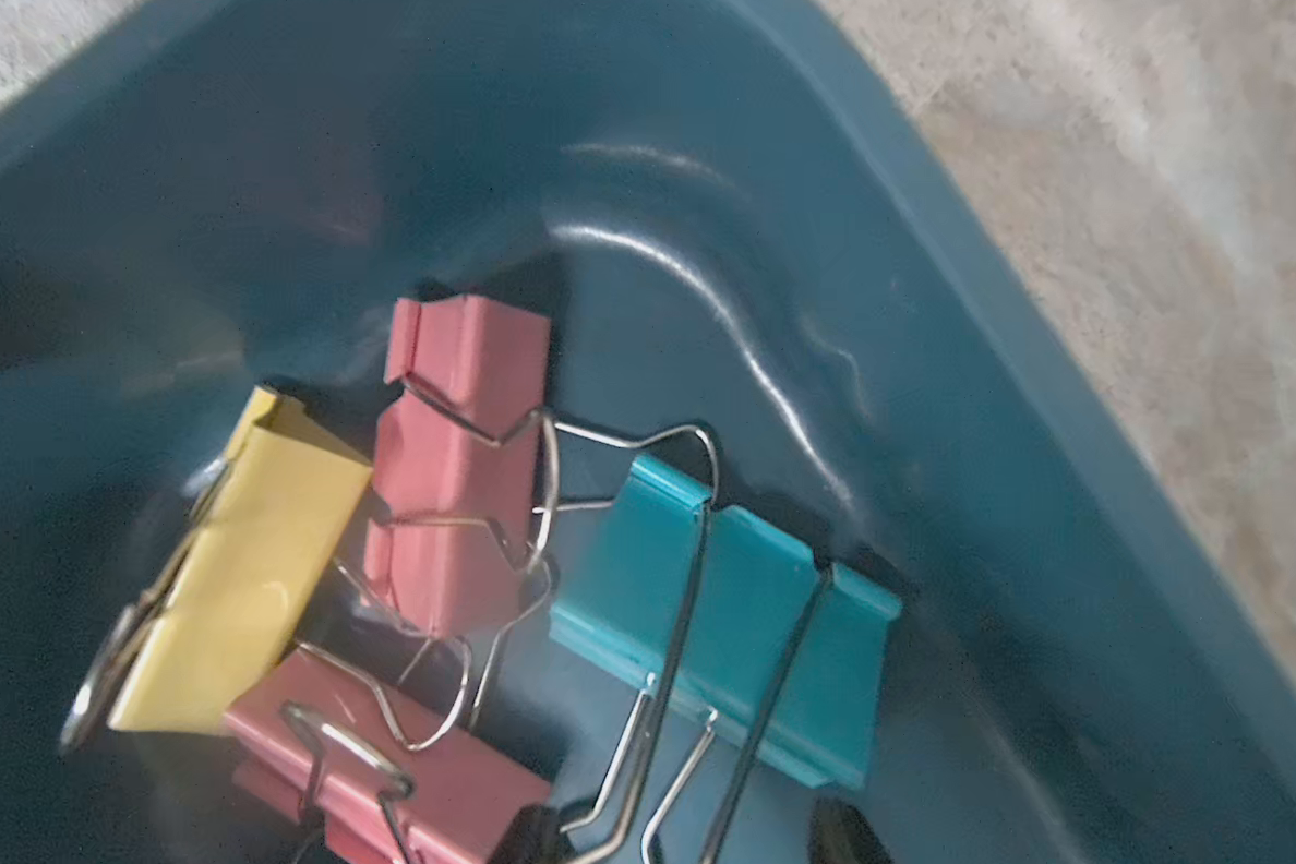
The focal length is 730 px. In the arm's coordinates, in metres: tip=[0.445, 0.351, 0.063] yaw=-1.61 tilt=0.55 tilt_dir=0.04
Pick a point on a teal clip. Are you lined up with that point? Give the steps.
Teal clip: at (723, 619)
Where the gripper would land: (697, 737)
Gap right in the image ~ 0.004 m
Gap up in the image ~ 0.022 m
Image right, in the arm's axes = (cos(yaw), sin(yaw)) = (cos(-1.61), sin(-1.61)) = (-0.039, -0.999)
Image up, in the arm's axes = (-sin(yaw), cos(yaw)) = (0.999, -0.039)
Move = gap right * image right + gap up * image up = 0.004 * (-0.039, -0.999) + 0.022 * (0.999, -0.039) = (0.022, -0.005) m
New position = tip + move = (0.445, 0.351) + (0.022, -0.005) = (0.467, 0.346) m
Distance to move = sqrt(0.022**2 + (-0.005)**2) = 0.023 m
Lined up (within 0.02 m)? 0.023 >= 0.02, so no
